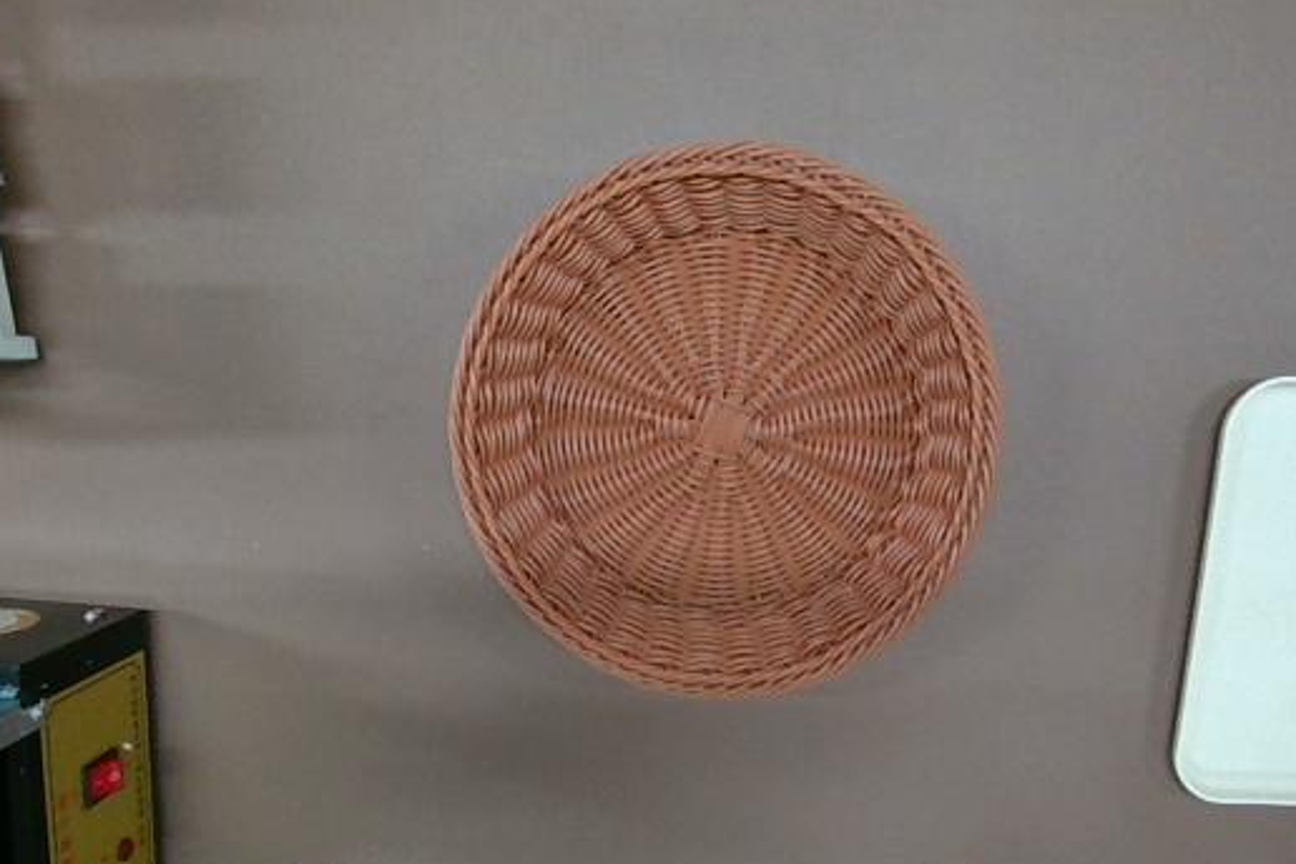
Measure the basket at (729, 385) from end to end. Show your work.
Real size ~ 29.0 cm
Edges: (602, 667), (848, 175)
Size in pixels = sqrt((848 - 602)**2 + (667 - 175)**2) = 550 px
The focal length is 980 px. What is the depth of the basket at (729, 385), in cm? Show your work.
Depth = focal length * real size / size in pixels = 980 * 29.0 / 550 = 51.7 cm
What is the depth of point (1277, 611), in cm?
59.3
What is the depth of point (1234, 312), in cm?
55.7
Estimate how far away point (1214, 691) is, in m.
0.604
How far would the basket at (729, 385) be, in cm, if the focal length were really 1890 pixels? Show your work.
Depth = focal length * real size / size in pixels = 1890 * 29.0 / 550 = 99.7 cm
